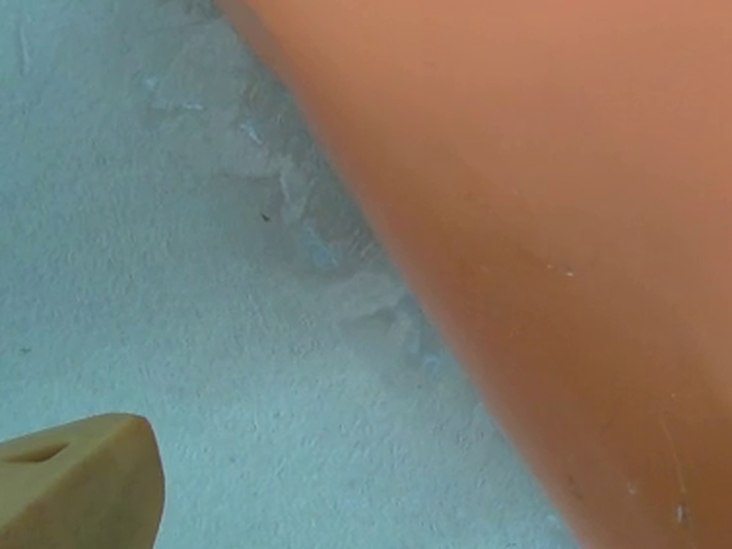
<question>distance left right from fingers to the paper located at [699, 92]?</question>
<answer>right by 3.4 cm</answer>
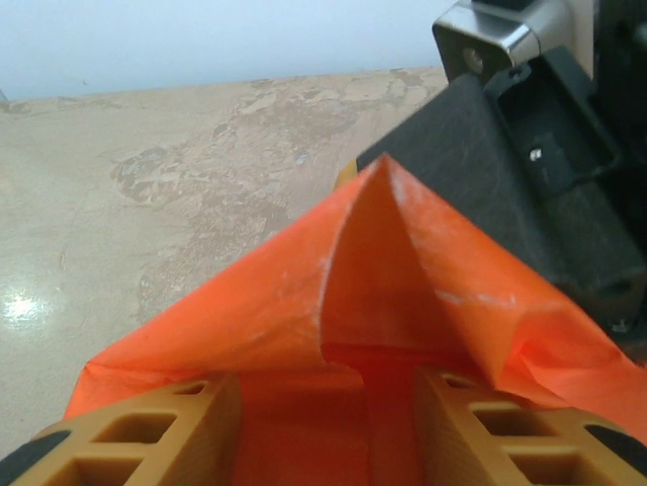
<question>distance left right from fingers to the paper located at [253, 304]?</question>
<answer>left by 1.4 cm</answer>
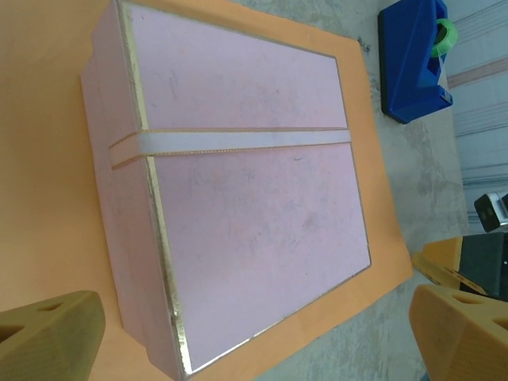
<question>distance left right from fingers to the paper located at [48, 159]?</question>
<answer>left by 10.4 cm</answer>
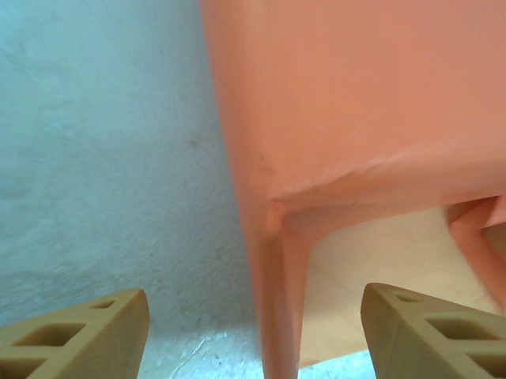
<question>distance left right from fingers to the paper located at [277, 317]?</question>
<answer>right by 1.0 cm</answer>
